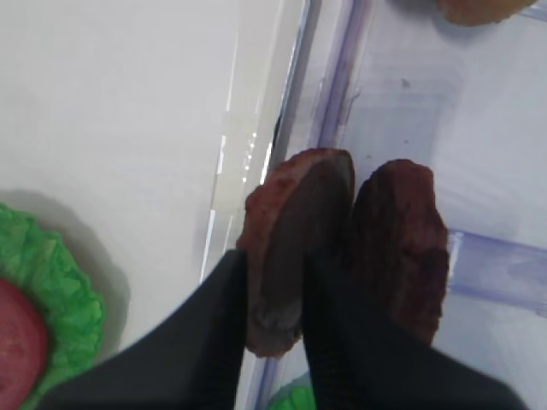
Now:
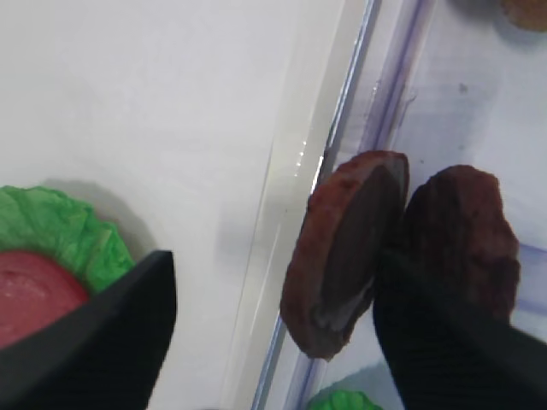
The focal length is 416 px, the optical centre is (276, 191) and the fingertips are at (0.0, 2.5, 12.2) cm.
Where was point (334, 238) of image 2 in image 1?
[270, 237]
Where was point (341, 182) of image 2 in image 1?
[277, 181]
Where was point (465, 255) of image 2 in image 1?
[398, 248]
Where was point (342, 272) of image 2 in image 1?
[283, 269]
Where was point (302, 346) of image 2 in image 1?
[249, 345]
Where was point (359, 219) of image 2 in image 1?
[298, 215]
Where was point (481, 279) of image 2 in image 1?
[412, 270]
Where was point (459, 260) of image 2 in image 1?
[393, 253]
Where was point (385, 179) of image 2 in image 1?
[327, 176]
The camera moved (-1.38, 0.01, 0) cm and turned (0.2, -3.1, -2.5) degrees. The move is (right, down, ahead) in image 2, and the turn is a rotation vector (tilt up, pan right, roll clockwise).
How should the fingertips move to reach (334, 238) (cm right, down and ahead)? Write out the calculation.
Same point in image 1: (270, 237)
Lens distortion: small
Corrected for the turn = (270, 237) rotated by (-0.2, 3.1, 2.5) degrees = (290, 239)
Parallax in x = 290 - 334 = -44 px
Pixels from centre = 290 - 276 = 14 px
Depth = (focal length · move right - pixels from centre · move ahead) / parallax = (416 · (-1.38) - 14 · 0) / (-44) = (-574.08 - 0) / (-44) = -574.08 / (-44) = 13.0 cm
Right of the camera = (x - centre x) · depth / focal length = (334 - 276) · 13.0 / 416 = 1.8 cm
Down from the camera = (y - centre y) · depth / focal length = (238 - 191) · 13.0 / 416 = 1.5 cm
From the fingertips = (right, down, depth) - fingertips = (1.8, 1.5, 13.0) - (0.0, 2.5, 12.2) = (1.8, -1.0, 0.8) cm
Would the fingertips close on that exact spot? maybe
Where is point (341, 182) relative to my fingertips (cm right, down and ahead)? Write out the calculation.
Same point in image 1: (277, 181)
Lens distortion: small
Corrected for the turn = (277, 181) rotated by (-0.2, 3.1, 2.5) degrees = (300, 183)
Parallax in x = 300 - 341 = -41 px
Pixels from centre = 300 - 276 = 24 px
Depth = (focal length · move right - pixels from centre · move ahead) / parallax = (416 · (-1.38) - 24 · 0) / (-41) = (-574.08 - 0) / (-41) = -574.08 / (-41) = 14.0 cm
Right of the camera = (x - centre x) · depth / focal length = (341 - 276) · 14.0 / 416 = 2.2 cm
Down from the camera = (y - centre y) · depth / focal length = (182 - 191) · 14.0 / 416 = -0.3 cm
From the fingertips = (right, down, depth) - fingertips = (2.2, -0.3, 14.0) - (0.0, 2.5, 12.2) = (2.2, -2.8, 1.8) cm
Would the fingertips close on that exact spot? no
